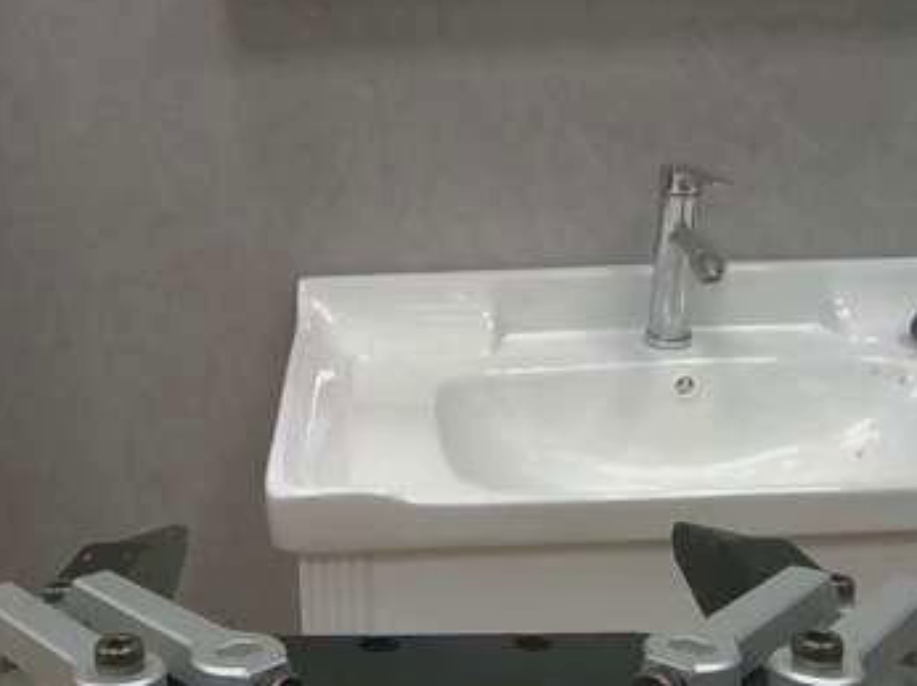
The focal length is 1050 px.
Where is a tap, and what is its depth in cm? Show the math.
Location: (682, 250)
Edge pixels: (682, 347), (696, 170)
Size in pixels = √((696 - 682)² + (347 - 170)²) = 178 px
True size ≈ 19.2 cm
Depth = focal length · true size / size in pixels = 1050 · 19.2 / 178 = 113.3 cm
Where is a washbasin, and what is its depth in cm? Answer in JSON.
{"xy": [459, 409], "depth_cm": 103.6}
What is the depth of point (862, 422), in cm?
105.5
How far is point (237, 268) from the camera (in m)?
1.159
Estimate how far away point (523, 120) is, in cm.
111.6
